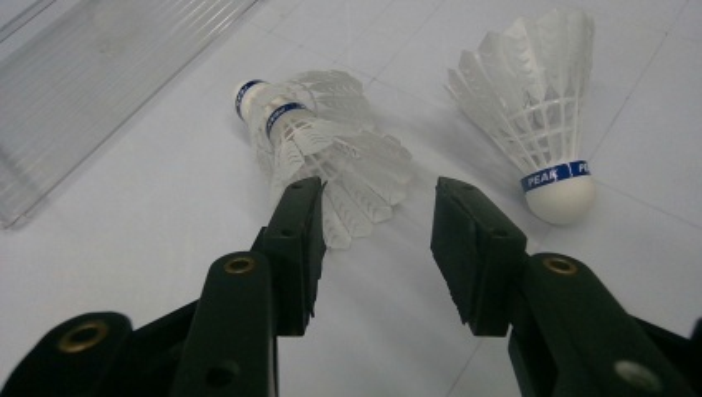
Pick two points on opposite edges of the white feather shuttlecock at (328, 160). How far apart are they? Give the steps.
Actual span ~ 8.4 cm
Edge pixels: (276, 85), (372, 224)
Span in the image = sqrt((372 - 276)**2 + (224 - 85)**2) = 169 px
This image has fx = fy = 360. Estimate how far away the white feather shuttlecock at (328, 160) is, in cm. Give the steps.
Distance from the camera = focal length * actual span / span in the image = 360 * 8.4 / 169 = 17.9 cm
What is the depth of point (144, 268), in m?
0.185
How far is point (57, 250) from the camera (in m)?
0.200
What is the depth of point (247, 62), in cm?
23.8
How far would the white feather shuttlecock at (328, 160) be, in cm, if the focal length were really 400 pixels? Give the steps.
Distance from the camera = focal length * actual span / span in the image = 400 * 8.4 / 169 = 19.9 cm
